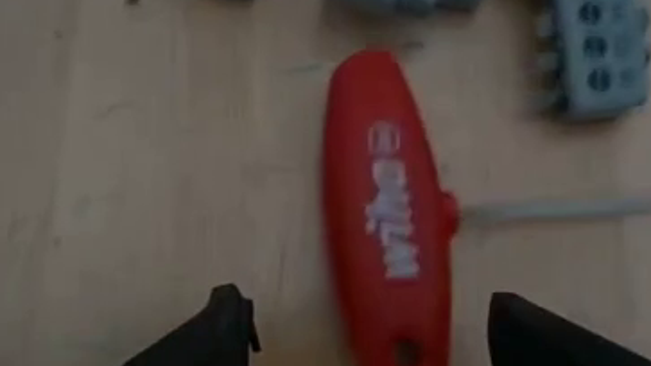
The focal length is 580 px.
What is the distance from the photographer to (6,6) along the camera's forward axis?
0.141 m

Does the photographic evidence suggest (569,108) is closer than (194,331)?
No

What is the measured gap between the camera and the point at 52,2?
0.466 ft

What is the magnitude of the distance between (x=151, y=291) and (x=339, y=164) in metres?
0.048

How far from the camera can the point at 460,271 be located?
4.97 inches

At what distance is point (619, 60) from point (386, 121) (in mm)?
55

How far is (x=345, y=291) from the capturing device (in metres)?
0.113

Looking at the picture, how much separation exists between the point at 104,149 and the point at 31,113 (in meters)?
0.020

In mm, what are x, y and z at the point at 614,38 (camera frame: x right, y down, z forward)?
(63, -32, 130)

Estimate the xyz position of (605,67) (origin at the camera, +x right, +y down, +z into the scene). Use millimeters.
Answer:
(61, -25, 130)

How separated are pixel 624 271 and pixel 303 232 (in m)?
0.071

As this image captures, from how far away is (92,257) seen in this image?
0.124 metres

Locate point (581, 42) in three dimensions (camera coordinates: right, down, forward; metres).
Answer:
(0.057, -0.031, 0.131)

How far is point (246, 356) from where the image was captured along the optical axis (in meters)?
0.099

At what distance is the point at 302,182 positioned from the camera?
13.1 cm

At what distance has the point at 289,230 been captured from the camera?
0.127 m

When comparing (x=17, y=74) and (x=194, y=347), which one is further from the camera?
(x=17, y=74)

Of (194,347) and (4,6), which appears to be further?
(4,6)

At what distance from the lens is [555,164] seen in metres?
0.135

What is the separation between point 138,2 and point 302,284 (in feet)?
0.261

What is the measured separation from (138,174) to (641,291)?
0.114m
